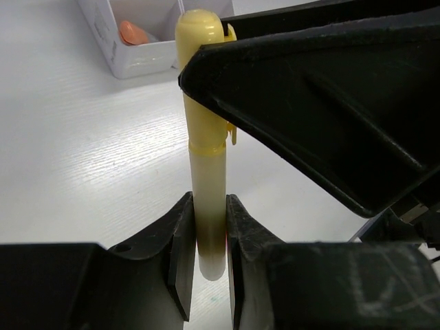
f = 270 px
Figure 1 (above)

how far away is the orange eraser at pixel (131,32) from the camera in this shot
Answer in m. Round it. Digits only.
0.30
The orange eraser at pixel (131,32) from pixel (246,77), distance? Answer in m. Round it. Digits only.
0.28
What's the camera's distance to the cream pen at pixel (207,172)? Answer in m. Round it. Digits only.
0.10
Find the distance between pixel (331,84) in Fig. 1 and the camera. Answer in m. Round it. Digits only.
0.08
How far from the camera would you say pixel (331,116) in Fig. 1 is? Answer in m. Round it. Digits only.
0.08
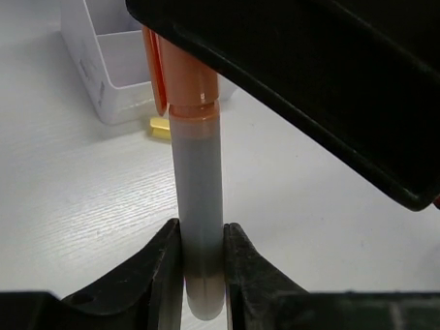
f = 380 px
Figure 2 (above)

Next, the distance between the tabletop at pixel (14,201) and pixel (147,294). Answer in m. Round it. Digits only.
0.32
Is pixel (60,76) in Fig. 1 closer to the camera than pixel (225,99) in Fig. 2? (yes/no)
Yes
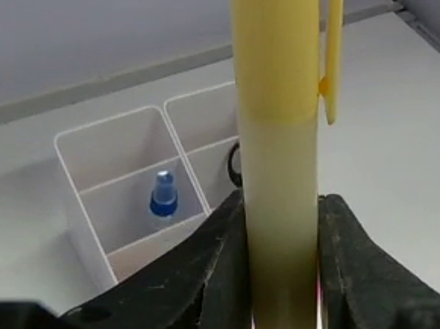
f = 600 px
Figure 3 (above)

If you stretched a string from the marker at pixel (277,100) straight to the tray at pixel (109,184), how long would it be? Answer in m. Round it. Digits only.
0.43
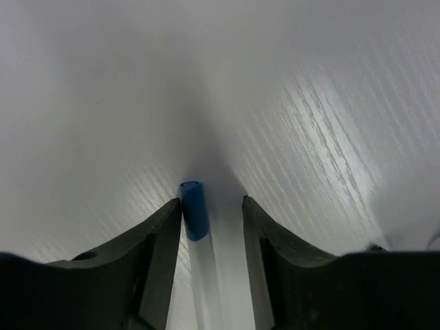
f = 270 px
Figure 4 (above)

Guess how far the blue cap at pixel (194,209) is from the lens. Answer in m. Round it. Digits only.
0.14
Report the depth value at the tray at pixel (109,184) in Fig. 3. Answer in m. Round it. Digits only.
0.51
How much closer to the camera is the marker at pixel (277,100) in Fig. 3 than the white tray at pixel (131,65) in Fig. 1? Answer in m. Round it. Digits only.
0.25
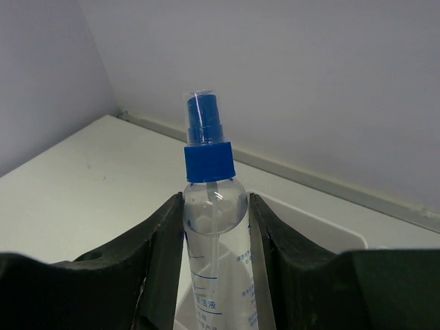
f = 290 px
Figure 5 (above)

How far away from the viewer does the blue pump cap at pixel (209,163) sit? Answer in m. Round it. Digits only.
0.13
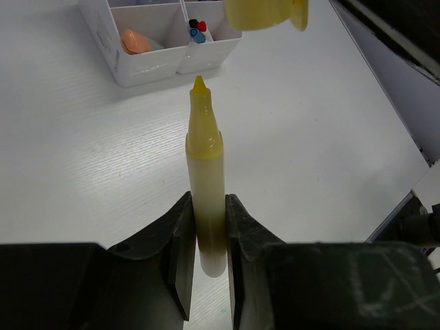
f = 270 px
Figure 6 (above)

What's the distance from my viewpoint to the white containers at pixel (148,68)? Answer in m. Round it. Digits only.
0.35
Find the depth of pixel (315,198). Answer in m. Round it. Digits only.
0.46
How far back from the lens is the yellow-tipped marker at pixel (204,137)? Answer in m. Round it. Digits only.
0.09
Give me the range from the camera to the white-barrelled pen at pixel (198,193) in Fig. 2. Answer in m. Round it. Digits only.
0.11
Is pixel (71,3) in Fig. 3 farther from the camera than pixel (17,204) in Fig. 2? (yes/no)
Yes
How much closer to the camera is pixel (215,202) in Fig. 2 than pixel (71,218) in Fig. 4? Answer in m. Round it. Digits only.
0.05
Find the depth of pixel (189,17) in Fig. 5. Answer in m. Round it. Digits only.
0.41
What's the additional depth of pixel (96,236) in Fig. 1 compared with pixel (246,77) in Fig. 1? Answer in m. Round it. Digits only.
0.23
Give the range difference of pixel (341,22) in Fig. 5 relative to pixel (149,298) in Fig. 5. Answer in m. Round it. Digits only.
0.22
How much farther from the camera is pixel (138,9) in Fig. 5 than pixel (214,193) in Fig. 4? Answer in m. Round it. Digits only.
0.32
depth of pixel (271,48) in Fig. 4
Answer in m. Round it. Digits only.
0.13
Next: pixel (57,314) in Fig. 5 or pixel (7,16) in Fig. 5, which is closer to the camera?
pixel (57,314) in Fig. 5
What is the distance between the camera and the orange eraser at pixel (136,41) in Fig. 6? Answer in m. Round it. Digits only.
0.30
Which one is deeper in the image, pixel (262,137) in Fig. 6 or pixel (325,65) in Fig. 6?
pixel (325,65) in Fig. 6
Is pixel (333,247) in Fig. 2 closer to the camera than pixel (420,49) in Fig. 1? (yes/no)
No
